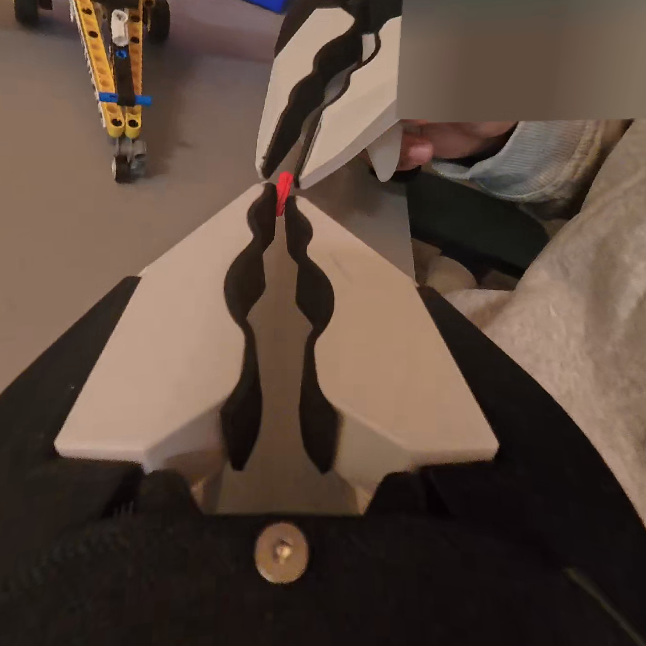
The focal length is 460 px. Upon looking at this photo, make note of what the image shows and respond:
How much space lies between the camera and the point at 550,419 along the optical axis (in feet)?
0.247

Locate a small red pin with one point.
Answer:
[282, 186]

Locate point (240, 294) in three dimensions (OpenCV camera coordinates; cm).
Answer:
(-1.7, -0.7, 9.5)

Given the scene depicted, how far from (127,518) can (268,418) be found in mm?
136

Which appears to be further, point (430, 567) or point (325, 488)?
point (325, 488)

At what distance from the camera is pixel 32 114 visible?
23.7 cm

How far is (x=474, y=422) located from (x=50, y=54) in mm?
345

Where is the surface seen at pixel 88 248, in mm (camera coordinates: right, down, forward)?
(-111, -36, 206)

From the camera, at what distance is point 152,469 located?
0.216ft

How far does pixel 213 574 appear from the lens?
5.3 cm

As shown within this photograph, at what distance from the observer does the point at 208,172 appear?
263mm

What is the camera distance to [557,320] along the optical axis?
0.742 feet

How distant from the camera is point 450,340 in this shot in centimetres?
8.6

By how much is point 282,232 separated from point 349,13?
11.7cm

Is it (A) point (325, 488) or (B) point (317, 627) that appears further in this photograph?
(A) point (325, 488)

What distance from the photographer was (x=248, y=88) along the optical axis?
1.084 feet
